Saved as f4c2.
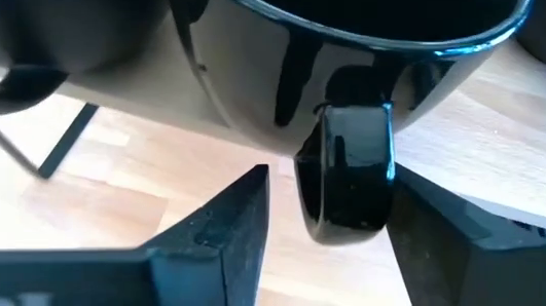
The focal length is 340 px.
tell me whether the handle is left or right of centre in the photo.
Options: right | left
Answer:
left
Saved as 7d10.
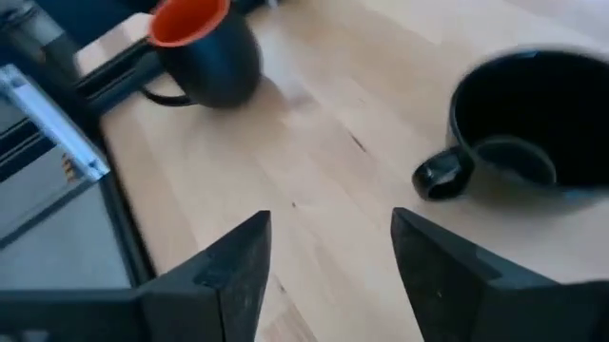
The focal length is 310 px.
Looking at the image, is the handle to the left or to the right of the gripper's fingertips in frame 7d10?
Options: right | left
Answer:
right
